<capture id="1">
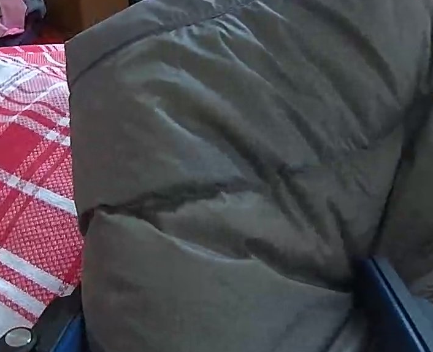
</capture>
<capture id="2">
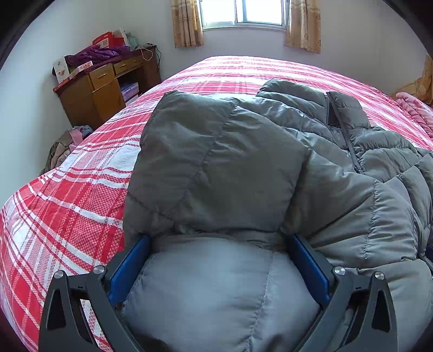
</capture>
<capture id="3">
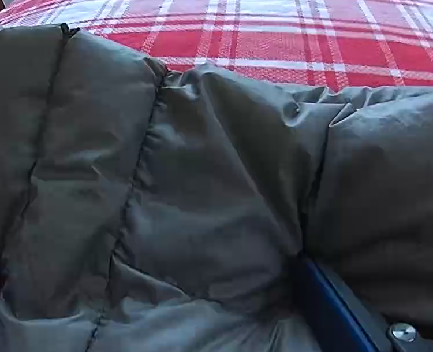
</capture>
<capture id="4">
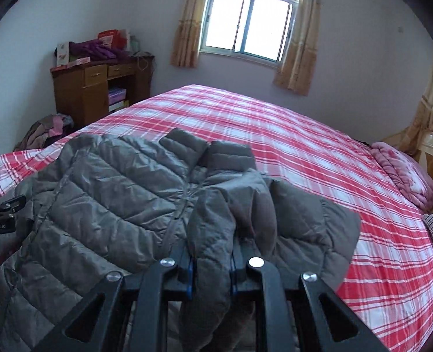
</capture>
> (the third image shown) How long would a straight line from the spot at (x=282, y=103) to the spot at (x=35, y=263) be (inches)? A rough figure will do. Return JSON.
{"value_in": 3}
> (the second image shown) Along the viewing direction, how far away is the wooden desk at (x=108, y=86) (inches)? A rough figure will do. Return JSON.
{"value_in": 38}
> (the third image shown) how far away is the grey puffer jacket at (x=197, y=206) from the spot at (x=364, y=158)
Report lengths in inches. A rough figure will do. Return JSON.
{"value_in": 2}
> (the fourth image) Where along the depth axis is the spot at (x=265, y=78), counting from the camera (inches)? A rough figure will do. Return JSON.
{"value_in": 67}
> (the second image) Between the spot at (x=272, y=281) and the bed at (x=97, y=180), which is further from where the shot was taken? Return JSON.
{"value": "bed at (x=97, y=180)"}
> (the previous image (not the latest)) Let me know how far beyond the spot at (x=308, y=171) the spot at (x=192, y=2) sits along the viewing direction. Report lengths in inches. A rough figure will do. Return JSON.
{"value_in": 6}
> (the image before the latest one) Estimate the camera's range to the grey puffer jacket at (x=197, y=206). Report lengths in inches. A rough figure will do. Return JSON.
{"value_in": 4}
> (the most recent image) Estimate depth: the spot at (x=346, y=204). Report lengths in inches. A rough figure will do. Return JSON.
{"value_in": 14}
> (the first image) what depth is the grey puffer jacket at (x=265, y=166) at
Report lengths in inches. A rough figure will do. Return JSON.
{"value_in": 4}
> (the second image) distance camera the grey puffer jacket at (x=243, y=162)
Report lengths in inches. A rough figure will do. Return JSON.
{"value_in": 4}
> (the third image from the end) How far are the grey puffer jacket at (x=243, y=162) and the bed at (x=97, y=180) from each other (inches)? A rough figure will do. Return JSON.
{"value_in": 7}
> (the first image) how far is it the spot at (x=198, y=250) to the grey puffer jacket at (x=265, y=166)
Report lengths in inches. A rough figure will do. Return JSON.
{"value_in": 1}
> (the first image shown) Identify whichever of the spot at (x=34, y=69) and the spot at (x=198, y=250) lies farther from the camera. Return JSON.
{"value": "spot at (x=34, y=69)"}
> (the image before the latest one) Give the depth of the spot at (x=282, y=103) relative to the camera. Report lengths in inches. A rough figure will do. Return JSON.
{"value_in": 4}
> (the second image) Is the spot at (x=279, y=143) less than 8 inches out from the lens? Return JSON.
{"value": true}
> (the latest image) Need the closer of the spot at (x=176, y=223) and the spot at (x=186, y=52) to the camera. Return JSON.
{"value": "spot at (x=176, y=223)"}
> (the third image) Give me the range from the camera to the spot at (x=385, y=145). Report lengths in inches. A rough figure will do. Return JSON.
{"value_in": 4}
